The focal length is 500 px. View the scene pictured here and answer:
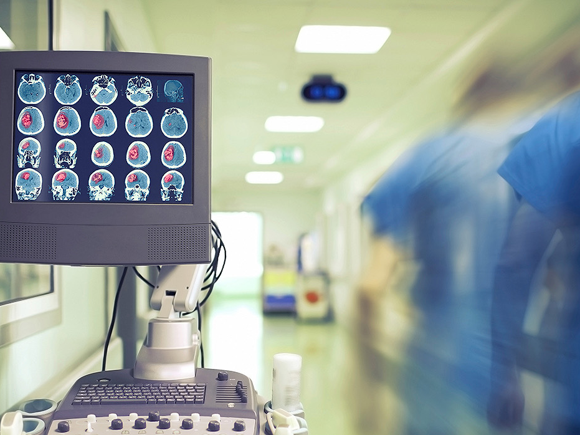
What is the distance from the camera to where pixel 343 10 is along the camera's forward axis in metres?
3.24

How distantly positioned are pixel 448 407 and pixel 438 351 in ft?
4.28

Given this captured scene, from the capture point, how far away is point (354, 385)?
4.18 metres

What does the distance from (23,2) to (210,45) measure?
2522 mm

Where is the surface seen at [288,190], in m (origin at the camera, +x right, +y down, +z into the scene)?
(-0.04, -0.66, 12.25)

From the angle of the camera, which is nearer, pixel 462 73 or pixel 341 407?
pixel 341 407

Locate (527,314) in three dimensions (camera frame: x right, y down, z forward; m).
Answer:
(1.23, 0.50, 2.65)

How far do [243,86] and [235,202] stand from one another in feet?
24.2

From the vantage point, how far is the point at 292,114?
5.80 metres

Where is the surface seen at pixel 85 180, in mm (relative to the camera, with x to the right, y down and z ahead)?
(-348, -63, 849)

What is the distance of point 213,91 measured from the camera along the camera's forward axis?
491cm

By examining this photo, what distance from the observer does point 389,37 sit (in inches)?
145

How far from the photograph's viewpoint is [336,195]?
10.4 metres

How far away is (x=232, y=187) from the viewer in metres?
11.6

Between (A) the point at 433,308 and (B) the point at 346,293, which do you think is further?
(B) the point at 346,293

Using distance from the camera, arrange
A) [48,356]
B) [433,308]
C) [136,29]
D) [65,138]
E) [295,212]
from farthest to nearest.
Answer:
[295,212]
[433,308]
[136,29]
[48,356]
[65,138]

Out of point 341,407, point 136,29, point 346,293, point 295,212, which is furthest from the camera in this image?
point 295,212

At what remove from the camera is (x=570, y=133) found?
6.89ft

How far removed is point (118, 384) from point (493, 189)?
3.21m

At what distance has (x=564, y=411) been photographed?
83.8 inches

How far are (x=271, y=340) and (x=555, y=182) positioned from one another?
456 centimetres

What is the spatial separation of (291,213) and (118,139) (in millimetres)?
11384

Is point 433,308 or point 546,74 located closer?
point 546,74
